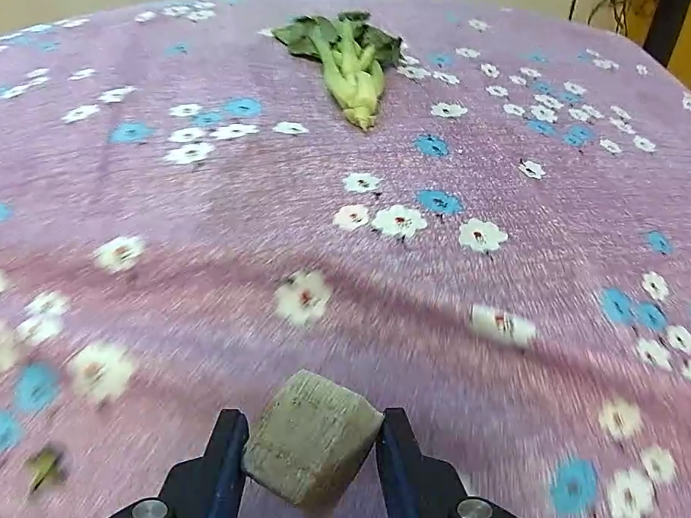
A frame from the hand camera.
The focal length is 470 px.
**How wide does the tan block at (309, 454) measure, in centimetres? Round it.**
3 cm

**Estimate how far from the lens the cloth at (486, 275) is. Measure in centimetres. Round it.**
21 cm

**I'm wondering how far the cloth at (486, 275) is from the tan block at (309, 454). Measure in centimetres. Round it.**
15 cm

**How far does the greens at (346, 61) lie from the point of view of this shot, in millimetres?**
299 mm

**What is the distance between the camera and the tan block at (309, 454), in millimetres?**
100 mm

